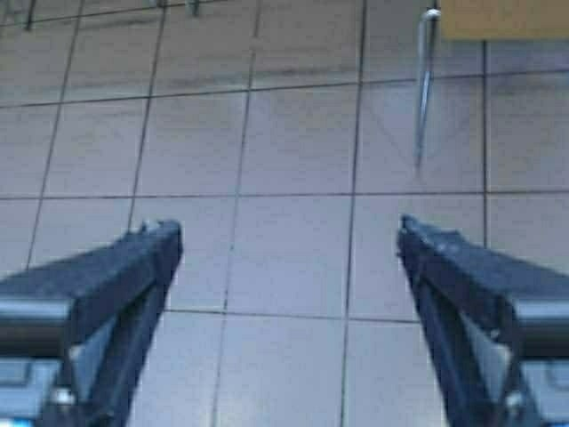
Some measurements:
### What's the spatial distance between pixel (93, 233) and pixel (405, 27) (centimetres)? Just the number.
94.6

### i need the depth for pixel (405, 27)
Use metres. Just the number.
1.411

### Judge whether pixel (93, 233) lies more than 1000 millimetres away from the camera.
Yes.

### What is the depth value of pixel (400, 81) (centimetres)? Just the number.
138.3

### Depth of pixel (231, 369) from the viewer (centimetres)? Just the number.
132.0

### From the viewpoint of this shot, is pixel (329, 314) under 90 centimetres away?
No.

